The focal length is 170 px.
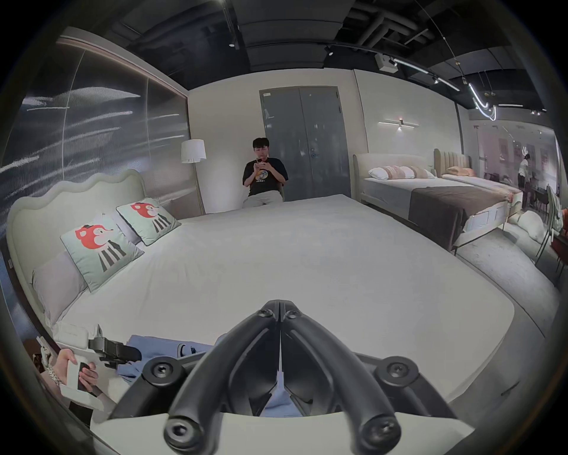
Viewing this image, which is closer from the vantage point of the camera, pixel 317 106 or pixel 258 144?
pixel 258 144

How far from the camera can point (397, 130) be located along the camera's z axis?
2.576 metres

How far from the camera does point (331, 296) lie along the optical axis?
369mm

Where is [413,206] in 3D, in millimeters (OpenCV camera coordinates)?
(1416, -247, 1483)

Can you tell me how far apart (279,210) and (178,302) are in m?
0.901

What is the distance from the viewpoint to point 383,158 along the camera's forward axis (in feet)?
8.625

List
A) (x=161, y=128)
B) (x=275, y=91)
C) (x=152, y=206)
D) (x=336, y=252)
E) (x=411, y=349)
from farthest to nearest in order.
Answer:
(x=275, y=91) > (x=161, y=128) > (x=152, y=206) > (x=336, y=252) > (x=411, y=349)

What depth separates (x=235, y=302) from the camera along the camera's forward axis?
15.33 inches

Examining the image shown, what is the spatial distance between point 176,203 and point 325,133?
107.07 inches

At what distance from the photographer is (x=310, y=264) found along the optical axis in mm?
508

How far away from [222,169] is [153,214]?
6.513 feet

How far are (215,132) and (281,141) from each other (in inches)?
48.31

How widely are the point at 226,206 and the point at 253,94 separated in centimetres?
215.0

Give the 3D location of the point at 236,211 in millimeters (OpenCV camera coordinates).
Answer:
(-408, -151, 1413)

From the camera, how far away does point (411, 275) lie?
14.20 inches

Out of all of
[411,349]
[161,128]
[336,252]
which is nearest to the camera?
[411,349]

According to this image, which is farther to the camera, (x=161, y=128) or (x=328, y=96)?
(x=328, y=96)

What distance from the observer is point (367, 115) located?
2510 mm

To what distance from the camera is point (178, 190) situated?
7.014 feet

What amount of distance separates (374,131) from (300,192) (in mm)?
1945

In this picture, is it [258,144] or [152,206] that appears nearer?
[152,206]

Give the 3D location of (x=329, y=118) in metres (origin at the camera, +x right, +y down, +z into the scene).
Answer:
(0.821, -1.983, 2.569)

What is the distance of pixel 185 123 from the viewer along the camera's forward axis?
2.351 metres
